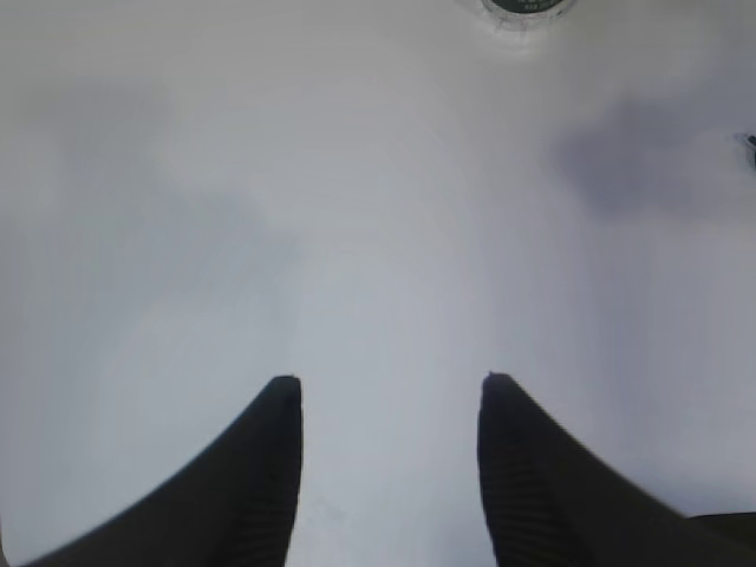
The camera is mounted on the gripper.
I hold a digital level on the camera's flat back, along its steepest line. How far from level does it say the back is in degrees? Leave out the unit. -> 10
